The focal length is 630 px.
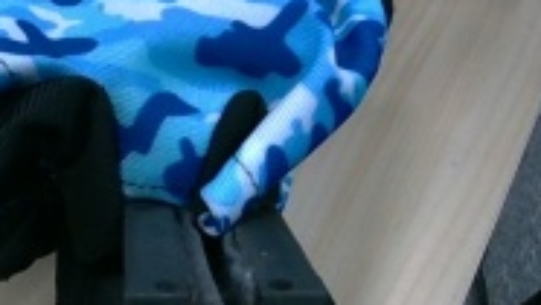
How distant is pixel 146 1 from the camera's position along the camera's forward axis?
0.10 metres

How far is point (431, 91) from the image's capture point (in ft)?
0.67

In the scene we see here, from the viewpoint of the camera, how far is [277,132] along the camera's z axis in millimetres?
95

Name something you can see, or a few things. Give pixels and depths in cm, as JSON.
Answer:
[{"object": "glove", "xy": [184, 24], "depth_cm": 9.3}]

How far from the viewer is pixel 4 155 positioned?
0.08 metres

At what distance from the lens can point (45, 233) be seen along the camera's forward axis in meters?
0.09

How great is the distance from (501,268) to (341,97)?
916 millimetres

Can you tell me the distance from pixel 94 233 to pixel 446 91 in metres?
0.14

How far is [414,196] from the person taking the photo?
177mm

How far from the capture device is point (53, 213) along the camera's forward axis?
0.308 ft

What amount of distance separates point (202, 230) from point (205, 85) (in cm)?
2.2

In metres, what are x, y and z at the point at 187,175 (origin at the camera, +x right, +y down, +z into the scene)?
(-0.013, 0.004, 0.095)

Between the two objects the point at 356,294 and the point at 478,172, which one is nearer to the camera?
the point at 356,294

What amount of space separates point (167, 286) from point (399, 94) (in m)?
0.14

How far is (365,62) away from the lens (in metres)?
0.10

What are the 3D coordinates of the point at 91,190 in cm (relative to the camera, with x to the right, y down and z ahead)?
(-2.6, 0.5, 8.8)

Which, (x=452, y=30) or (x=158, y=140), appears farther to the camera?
(x=452, y=30)

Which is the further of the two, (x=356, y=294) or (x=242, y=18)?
(x=356, y=294)
